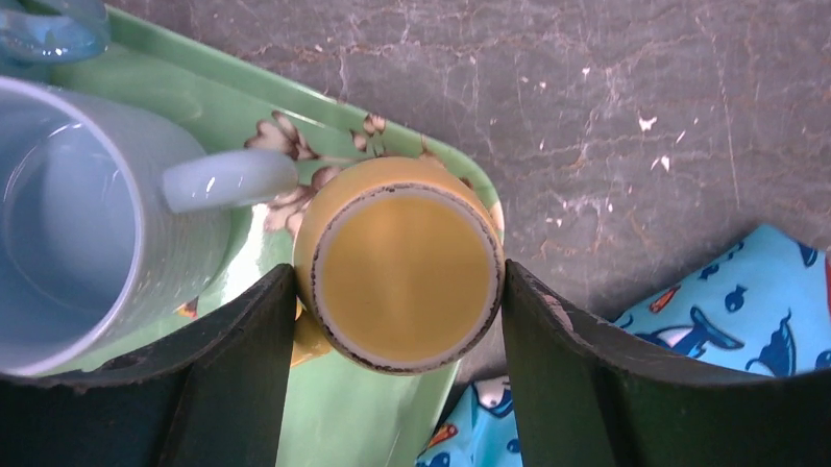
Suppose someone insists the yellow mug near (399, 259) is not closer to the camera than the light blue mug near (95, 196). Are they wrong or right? wrong
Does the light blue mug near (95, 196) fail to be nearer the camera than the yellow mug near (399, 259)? yes
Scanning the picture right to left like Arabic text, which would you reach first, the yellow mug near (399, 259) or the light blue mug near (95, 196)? the yellow mug
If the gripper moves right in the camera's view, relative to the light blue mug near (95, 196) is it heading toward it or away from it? away from it
